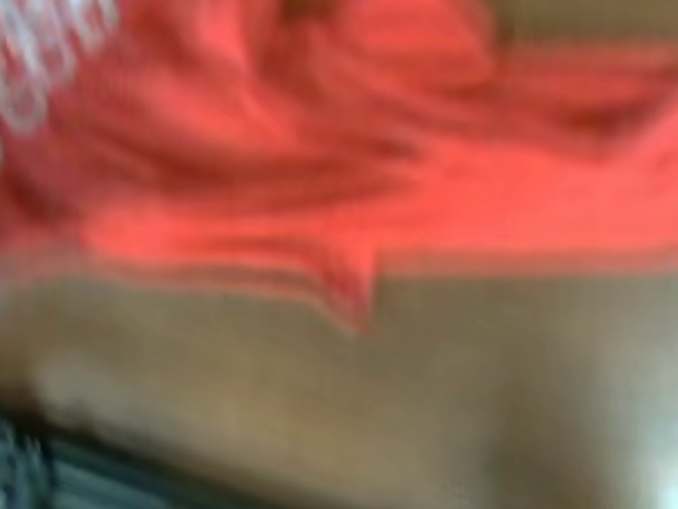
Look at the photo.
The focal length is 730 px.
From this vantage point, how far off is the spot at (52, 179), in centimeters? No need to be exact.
43 centimeters

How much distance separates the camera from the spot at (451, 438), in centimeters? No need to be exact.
40 centimeters

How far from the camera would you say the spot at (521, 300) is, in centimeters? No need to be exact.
38 centimeters

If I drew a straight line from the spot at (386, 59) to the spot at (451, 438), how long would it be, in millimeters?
206 millimeters

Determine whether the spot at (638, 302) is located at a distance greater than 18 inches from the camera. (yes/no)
no

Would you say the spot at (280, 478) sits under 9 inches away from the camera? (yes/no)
no

